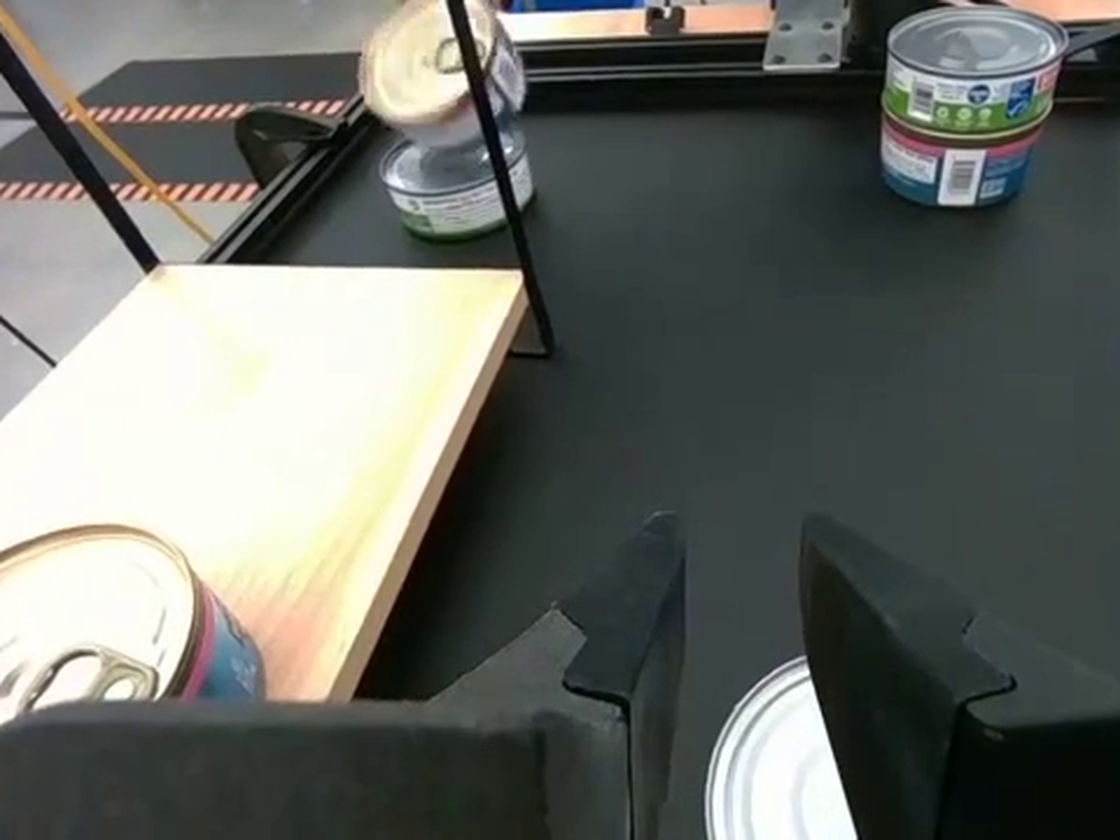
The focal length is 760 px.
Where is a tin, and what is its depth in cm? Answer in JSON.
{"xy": [971, 54], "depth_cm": 37.5}
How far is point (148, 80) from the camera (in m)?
2.98
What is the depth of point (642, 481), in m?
0.31
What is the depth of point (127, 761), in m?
0.04
